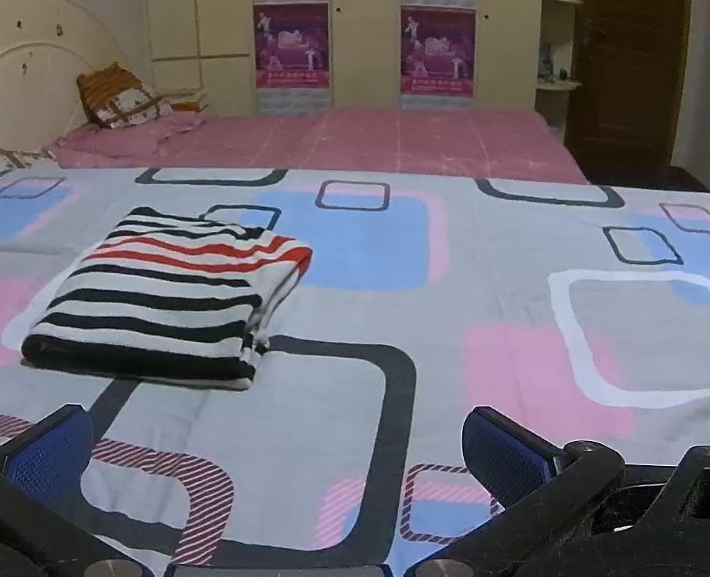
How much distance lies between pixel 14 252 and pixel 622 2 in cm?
342.8

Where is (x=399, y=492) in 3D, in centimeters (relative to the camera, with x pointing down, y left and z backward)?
(13.3, -3.2, -35.3)

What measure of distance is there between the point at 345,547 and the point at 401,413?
0.425ft

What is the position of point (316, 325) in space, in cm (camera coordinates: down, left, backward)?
(3.6, 3.7, -53.9)

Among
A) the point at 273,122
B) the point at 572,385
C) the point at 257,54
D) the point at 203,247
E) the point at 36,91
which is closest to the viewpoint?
the point at 572,385

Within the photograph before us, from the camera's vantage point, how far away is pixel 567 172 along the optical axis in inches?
68.54

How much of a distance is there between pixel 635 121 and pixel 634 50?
1.502 feet

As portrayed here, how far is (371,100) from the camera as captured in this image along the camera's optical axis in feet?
9.394

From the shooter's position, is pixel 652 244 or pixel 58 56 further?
pixel 58 56

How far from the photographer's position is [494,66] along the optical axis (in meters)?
2.735

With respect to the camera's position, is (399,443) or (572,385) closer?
(399,443)

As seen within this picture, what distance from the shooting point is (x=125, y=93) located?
2.141 meters

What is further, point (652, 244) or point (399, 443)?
point (652, 244)

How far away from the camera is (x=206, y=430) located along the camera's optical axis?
39.3cm

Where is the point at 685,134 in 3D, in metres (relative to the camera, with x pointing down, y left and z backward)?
(-0.981, -2.212, -3.168)

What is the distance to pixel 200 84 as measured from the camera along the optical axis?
9.259 ft

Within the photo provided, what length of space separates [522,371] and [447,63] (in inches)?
102.38

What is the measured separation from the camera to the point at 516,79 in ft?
9.053

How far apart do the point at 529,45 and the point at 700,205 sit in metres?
2.145

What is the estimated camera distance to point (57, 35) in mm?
1774

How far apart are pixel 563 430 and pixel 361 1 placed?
2680 millimetres

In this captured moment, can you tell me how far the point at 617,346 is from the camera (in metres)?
0.522

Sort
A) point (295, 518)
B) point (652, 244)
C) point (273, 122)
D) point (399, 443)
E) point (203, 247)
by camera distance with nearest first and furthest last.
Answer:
1. point (295, 518)
2. point (399, 443)
3. point (203, 247)
4. point (652, 244)
5. point (273, 122)
